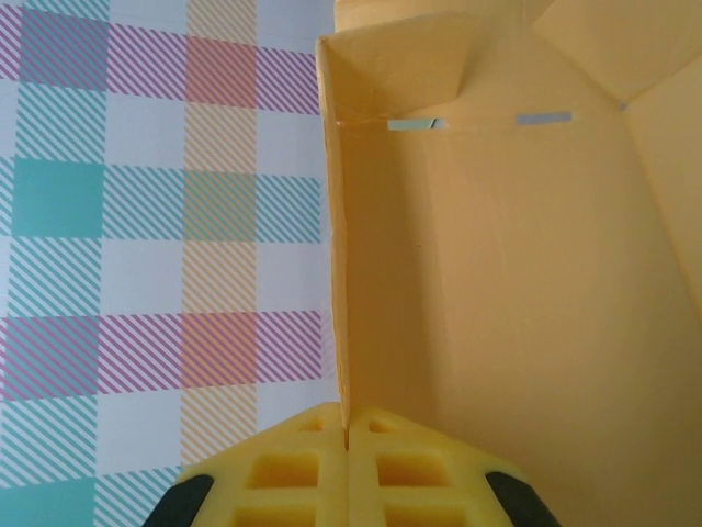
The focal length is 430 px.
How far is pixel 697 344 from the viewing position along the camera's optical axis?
5.12 inches

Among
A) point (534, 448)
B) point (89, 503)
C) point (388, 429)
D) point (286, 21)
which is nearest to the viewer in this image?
point (388, 429)

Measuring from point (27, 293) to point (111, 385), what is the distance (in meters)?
0.135

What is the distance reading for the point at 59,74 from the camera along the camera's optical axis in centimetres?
49.5

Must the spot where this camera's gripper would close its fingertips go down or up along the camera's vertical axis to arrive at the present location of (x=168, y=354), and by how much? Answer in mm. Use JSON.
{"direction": "down", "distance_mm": 69}

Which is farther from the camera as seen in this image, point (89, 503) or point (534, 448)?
point (89, 503)

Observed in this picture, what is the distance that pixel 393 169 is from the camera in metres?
0.144

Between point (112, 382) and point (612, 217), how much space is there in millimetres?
512

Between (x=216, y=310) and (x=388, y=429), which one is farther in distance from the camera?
(x=216, y=310)

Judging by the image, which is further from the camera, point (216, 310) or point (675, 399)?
point (216, 310)

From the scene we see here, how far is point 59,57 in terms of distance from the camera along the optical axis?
0.497m

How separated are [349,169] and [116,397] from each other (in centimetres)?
46.7

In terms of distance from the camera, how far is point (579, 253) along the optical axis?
0.456 feet

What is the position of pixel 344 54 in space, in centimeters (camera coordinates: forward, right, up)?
(12.1, 0.0, 5.9)

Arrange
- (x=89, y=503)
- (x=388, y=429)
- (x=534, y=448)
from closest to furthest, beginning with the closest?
(x=388, y=429) < (x=534, y=448) < (x=89, y=503)

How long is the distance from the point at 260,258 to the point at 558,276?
44.3 cm

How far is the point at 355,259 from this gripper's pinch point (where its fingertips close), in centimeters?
5.2

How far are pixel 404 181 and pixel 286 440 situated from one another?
0.095 meters

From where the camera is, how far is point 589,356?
5.24 inches

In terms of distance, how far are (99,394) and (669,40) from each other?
0.554 m

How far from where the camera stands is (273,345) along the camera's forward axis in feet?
1.768

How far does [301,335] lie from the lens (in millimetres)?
550

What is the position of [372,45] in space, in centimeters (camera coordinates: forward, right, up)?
(12.1, 0.8, 6.2)

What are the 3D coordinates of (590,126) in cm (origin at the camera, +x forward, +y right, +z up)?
(14.8, 8.5, 4.8)

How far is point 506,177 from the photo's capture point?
0.143 metres

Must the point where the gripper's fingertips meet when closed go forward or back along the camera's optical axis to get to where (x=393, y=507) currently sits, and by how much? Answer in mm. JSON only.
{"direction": "back", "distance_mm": 34}

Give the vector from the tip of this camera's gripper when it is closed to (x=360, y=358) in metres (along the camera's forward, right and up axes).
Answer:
(0.027, 0.004, 0.009)
